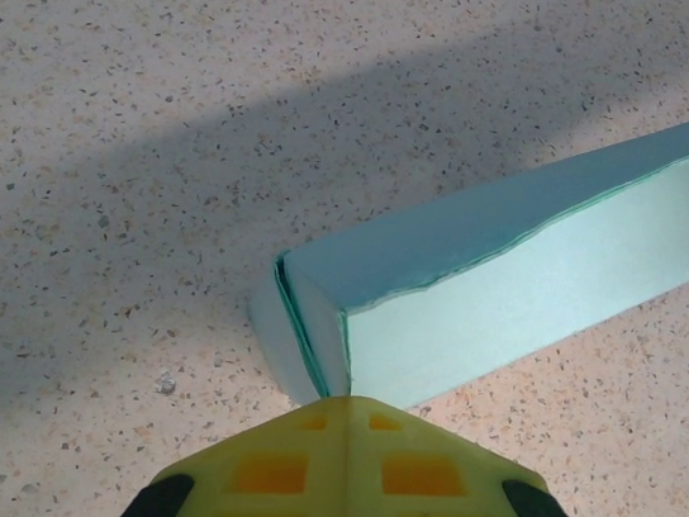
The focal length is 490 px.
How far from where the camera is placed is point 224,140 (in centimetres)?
22.1

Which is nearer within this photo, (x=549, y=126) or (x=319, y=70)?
(x=319, y=70)

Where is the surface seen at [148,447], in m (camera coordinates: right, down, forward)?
(-0.074, 0.072, 0.187)

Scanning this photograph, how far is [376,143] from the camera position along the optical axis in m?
0.237

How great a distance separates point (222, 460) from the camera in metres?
0.068

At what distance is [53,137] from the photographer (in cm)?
20.5

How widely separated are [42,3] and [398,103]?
17.0cm

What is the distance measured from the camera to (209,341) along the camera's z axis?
0.201 meters

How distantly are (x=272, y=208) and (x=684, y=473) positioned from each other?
0.746 feet

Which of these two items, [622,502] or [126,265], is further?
[622,502]

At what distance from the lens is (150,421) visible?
18.9cm

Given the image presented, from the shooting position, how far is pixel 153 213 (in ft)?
0.679

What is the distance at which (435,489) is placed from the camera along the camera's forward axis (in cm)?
7.2

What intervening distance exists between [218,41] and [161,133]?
0.055 metres

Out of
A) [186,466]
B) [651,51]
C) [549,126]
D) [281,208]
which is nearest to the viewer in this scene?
[186,466]

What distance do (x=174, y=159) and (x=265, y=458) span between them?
0.172m

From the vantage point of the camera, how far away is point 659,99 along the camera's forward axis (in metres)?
0.284

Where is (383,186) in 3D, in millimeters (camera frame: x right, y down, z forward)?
(18, -34, 233)

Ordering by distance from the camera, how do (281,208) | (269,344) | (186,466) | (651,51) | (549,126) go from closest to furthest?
(186,466) < (269,344) < (281,208) < (549,126) < (651,51)

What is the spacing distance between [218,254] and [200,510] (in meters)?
0.159

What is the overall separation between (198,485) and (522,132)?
24.4 centimetres

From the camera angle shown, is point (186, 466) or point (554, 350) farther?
point (554, 350)

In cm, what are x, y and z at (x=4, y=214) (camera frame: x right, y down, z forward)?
(-13.6, -1.7, 19.4)
